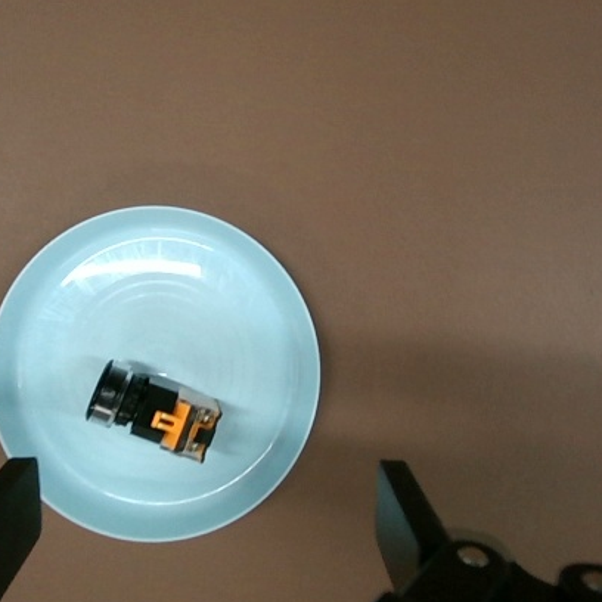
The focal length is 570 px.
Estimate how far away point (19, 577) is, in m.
0.330
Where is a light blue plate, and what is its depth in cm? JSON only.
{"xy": [161, 289], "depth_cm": 33.2}
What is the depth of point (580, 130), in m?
0.337
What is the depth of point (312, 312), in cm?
33.5
